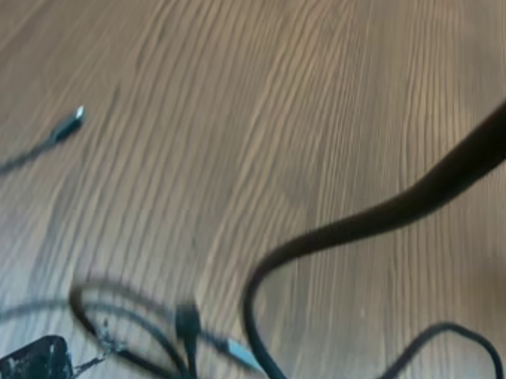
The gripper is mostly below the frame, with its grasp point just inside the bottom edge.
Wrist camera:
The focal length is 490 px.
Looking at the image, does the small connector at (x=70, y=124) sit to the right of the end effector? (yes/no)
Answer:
no
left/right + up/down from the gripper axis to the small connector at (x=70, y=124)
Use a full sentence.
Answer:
In the gripper's own frame, pointing the fingers straight at the small connector at (x=70, y=124) calls for a shift of 19 cm to the left and 5 cm down.
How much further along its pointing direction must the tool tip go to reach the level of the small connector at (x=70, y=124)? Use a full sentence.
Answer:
The small connector at (x=70, y=124) lies ahead of the gripper tips, along the gripper axis, by 30 cm.
